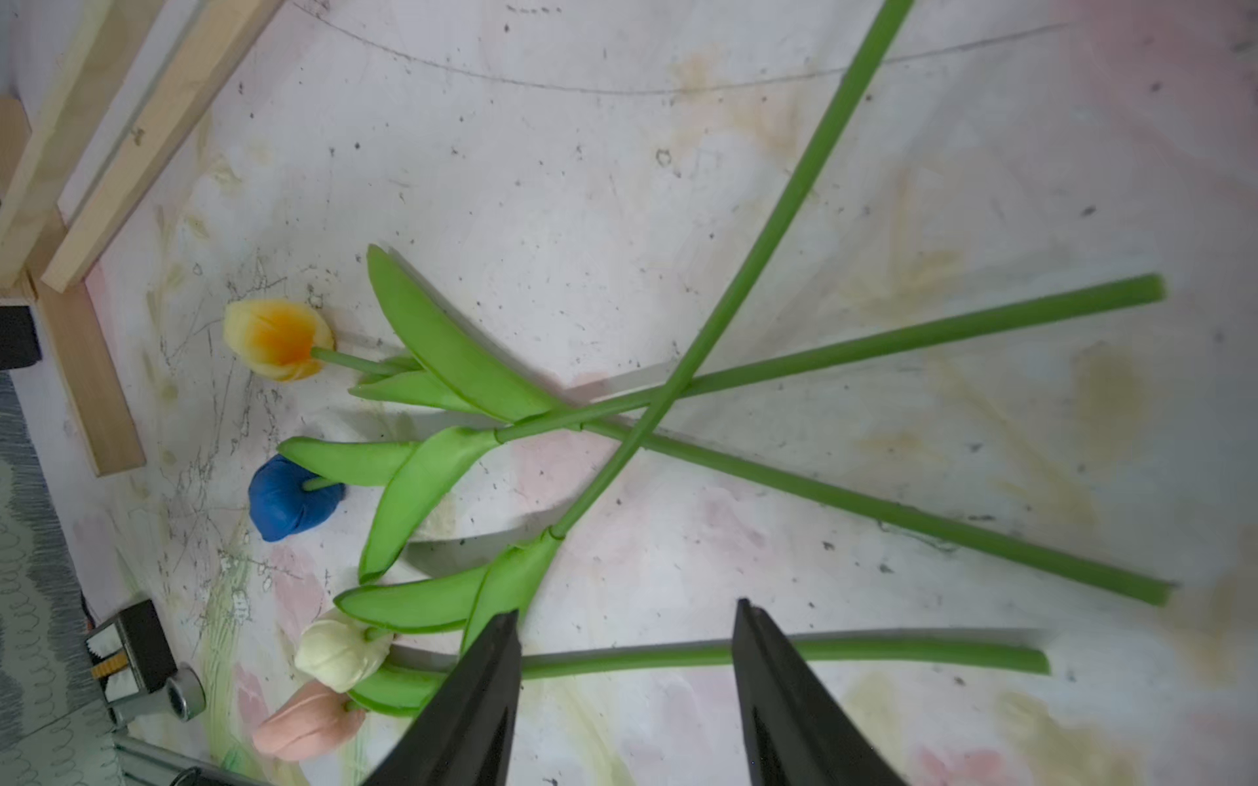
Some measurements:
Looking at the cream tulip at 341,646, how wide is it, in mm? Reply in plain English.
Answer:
To fit around the cream tulip at 341,646, the fingers should spread 38 mm.
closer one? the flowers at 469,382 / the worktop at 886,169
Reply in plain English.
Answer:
Between the worktop at 886,169 and the flowers at 469,382, the nearer to the camera turns out to be the worktop.
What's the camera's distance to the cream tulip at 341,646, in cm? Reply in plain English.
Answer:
The cream tulip at 341,646 is at a depth of 20 cm.
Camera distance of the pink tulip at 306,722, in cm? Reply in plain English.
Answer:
From where the picture was taken, the pink tulip at 306,722 is about 22 cm away.
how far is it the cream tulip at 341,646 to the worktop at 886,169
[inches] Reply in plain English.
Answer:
The estimated distance from the worktop at 886,169 to the cream tulip at 341,646 is 10 in.
